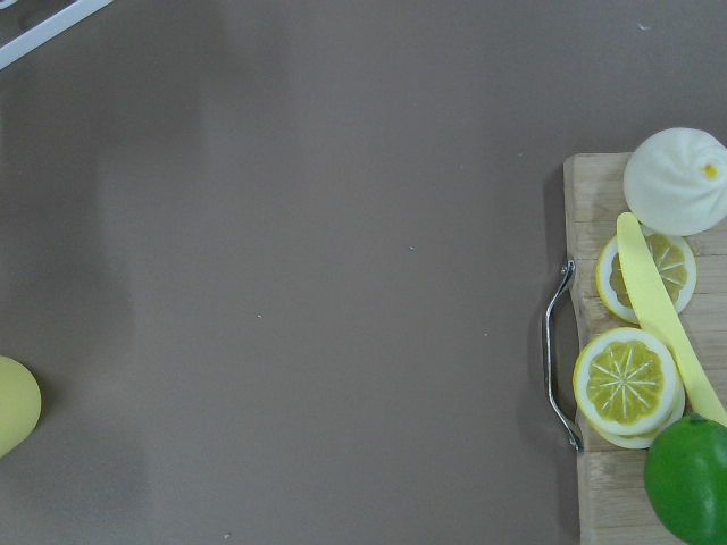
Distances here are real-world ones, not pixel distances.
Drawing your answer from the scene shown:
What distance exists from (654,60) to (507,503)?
0.290 metres

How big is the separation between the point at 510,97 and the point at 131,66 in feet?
0.770

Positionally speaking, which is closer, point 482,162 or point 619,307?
point 619,307

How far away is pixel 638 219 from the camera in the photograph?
301 millimetres

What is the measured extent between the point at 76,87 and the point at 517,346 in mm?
314

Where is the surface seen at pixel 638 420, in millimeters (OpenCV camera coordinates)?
(152, 81, 291)

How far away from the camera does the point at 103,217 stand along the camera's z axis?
320 mm

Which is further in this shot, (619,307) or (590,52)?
(590,52)

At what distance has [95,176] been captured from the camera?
1.054ft

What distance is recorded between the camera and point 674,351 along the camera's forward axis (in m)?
0.299

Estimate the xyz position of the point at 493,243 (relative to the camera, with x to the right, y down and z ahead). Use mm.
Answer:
(80, -19, 325)

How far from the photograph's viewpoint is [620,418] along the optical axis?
0.955 feet

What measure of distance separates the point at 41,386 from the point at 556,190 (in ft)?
1.099

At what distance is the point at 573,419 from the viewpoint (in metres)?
0.320

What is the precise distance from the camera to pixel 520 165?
326mm

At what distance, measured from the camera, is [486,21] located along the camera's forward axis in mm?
328

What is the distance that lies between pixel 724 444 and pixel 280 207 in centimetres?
27.3

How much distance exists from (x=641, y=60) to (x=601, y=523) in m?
0.283

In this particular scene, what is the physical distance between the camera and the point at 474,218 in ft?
1.066

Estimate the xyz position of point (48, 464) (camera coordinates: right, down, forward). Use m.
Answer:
(-0.189, 0.114, 0.315)
